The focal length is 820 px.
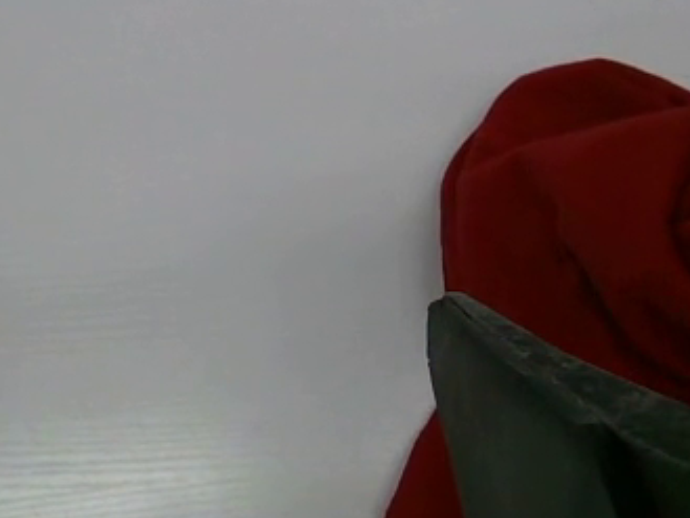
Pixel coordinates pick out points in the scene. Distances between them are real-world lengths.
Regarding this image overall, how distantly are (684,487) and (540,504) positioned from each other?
3.4 cm

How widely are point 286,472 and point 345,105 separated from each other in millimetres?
177

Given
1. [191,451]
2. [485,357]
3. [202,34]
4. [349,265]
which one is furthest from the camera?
[202,34]

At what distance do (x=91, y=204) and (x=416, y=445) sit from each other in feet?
0.595

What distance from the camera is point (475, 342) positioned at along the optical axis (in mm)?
128

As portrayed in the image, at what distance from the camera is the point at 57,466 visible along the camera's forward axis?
334 millimetres

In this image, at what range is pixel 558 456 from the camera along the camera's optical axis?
9.7 centimetres

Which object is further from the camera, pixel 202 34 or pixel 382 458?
pixel 202 34

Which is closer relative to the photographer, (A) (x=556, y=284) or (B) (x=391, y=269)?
(A) (x=556, y=284)

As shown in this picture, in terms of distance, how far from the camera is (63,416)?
341mm

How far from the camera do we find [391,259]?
0.380m

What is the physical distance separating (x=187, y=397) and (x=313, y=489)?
0.065 m

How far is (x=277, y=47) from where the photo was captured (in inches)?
16.28

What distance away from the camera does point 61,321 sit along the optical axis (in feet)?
1.163

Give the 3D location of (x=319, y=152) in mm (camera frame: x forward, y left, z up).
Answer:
(396, 13, 52)

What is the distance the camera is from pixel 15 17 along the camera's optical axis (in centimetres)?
40.4

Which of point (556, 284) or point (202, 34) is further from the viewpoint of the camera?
point (202, 34)

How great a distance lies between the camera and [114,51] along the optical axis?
1.323 ft

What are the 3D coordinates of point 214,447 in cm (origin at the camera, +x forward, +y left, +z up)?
(34.4, 5.5, -7.9)

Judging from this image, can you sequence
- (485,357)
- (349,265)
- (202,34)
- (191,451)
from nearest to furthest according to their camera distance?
(485,357)
(191,451)
(349,265)
(202,34)

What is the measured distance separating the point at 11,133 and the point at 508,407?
33.6 cm

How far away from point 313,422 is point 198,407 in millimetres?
49

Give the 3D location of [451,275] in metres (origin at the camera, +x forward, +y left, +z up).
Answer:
(0.366, -0.045, -0.007)
